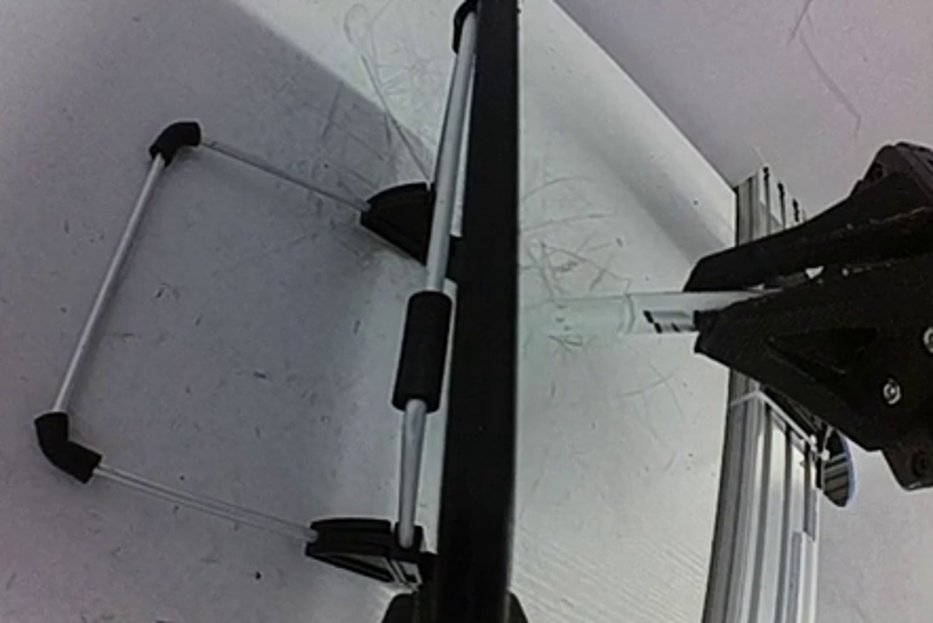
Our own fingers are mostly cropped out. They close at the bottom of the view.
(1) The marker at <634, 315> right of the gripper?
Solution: Yes.
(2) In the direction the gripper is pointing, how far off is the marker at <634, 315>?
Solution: I'd say 3.2 in.
